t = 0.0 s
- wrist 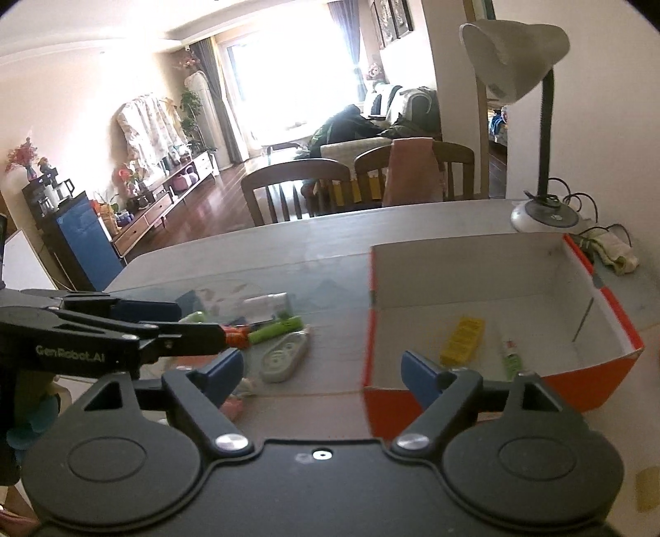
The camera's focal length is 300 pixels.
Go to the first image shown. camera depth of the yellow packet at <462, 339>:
0.325 metres
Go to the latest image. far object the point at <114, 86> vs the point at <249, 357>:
the point at <114, 86>
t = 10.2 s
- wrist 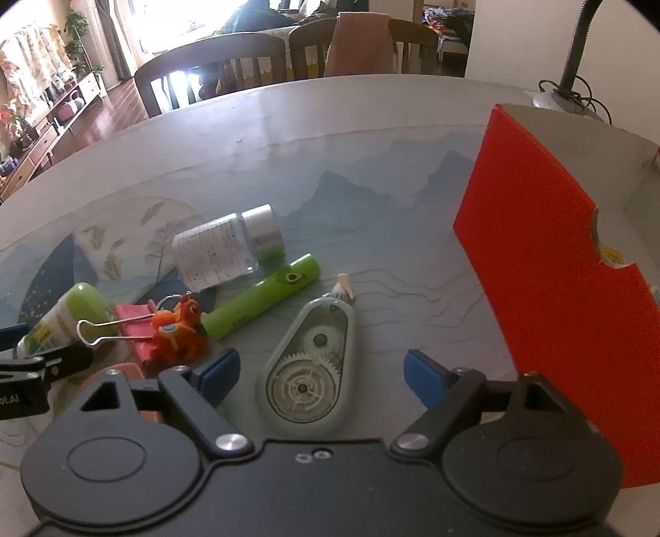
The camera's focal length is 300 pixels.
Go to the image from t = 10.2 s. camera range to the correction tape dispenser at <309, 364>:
0.158 metres
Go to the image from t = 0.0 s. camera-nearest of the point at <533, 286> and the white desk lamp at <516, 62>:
the white desk lamp at <516, 62>
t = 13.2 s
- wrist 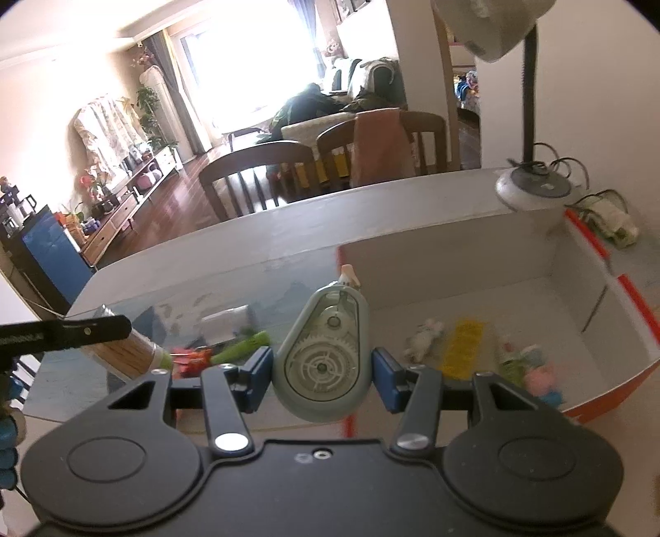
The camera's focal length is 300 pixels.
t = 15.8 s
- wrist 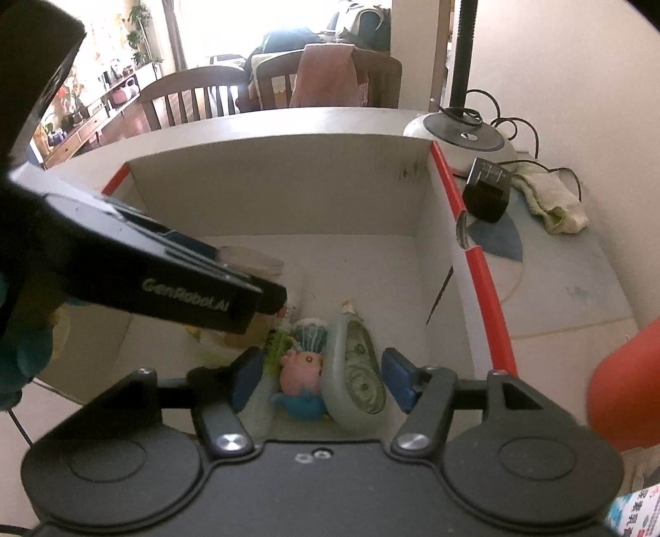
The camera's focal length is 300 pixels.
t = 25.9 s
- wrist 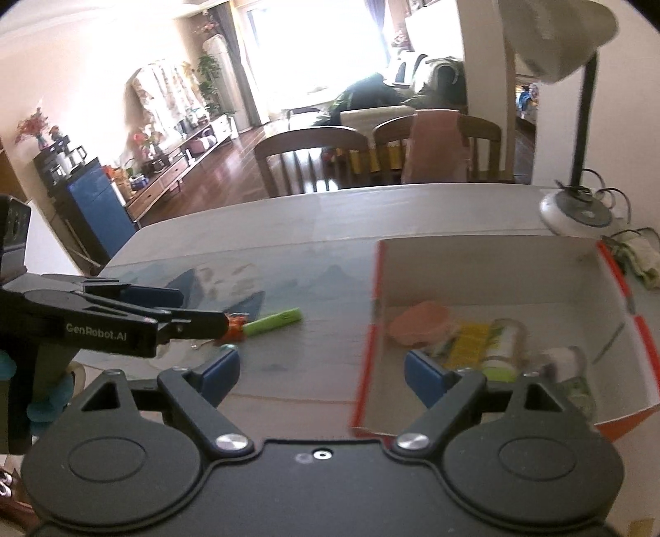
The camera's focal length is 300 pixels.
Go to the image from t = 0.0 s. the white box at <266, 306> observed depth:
0.448 metres
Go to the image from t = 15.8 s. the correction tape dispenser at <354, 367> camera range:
0.186 metres
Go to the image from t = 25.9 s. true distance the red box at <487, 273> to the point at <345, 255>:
0.231 metres
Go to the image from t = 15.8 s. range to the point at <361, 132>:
0.438 metres
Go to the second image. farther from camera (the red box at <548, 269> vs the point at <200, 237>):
the point at <200, 237>
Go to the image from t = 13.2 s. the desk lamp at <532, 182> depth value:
0.444 metres
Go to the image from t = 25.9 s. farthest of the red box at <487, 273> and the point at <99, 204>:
the point at <99, 204>
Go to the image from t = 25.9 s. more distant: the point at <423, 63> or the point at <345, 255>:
the point at <423, 63>
